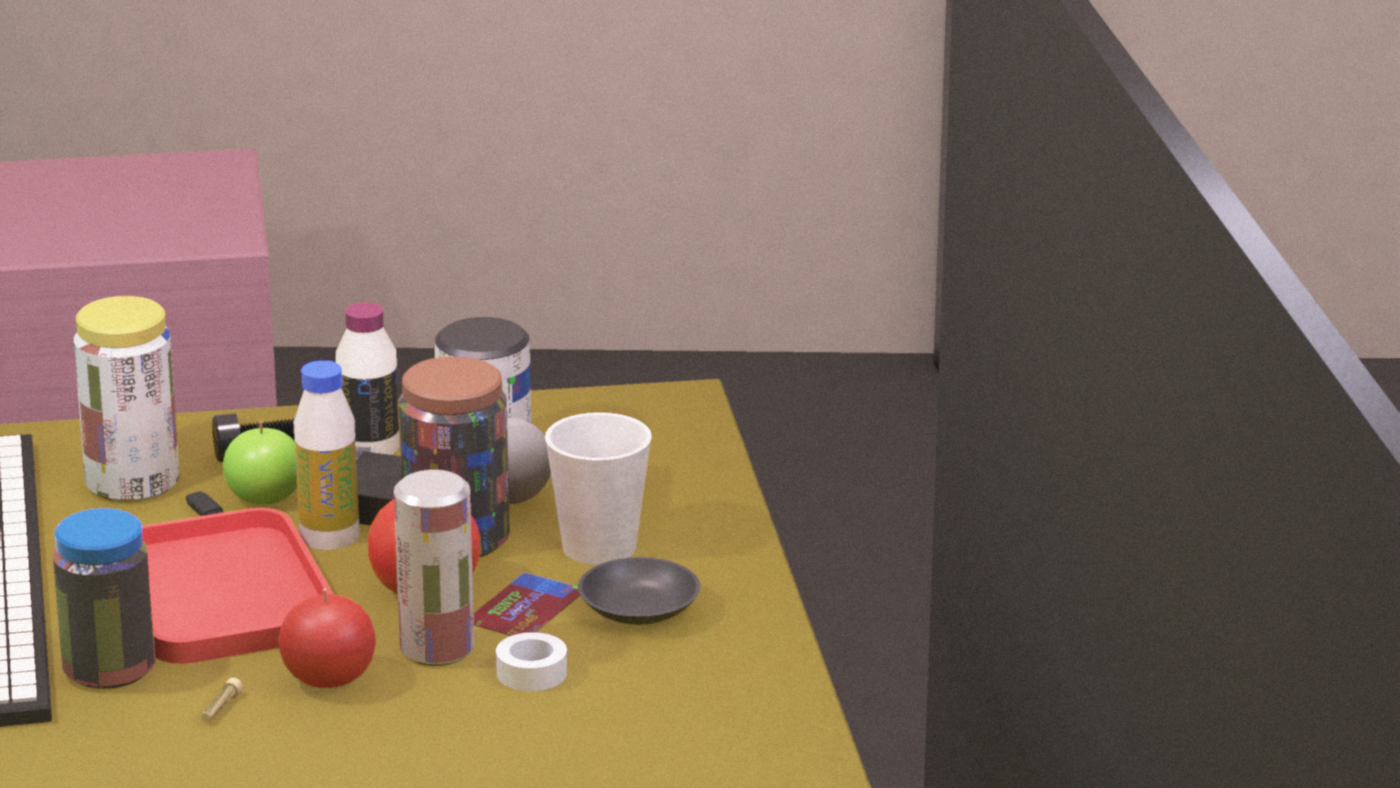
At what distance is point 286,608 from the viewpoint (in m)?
2.62

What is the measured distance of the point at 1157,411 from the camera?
233.8 cm

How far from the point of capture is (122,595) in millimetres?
2483

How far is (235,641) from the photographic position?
8.382 feet

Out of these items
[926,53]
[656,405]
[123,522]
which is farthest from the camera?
[926,53]

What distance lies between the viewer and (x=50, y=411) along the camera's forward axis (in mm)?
4116

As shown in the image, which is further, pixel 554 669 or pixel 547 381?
pixel 547 381

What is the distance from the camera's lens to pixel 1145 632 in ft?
7.89

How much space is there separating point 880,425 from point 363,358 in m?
2.26

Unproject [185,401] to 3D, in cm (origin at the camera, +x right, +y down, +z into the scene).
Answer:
(-59.6, 0.9, 413.7)

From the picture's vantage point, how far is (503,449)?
2.67 meters

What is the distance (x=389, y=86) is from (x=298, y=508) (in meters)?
2.40

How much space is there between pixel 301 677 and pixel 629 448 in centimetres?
34.1

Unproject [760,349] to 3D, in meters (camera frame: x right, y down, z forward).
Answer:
(0.088, -0.065, 5.219)

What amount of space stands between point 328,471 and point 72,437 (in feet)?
0.99

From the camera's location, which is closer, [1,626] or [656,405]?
[1,626]

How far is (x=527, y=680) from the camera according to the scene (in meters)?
2.51
